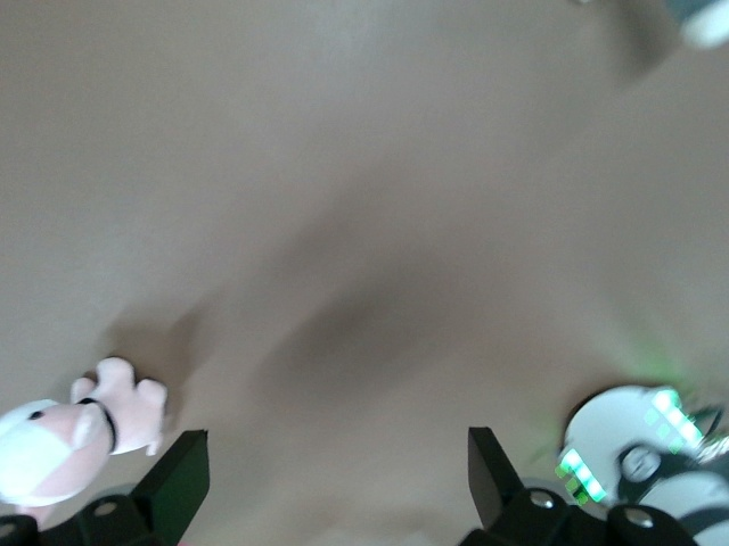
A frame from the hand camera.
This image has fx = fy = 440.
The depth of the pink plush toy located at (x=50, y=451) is 44 cm.
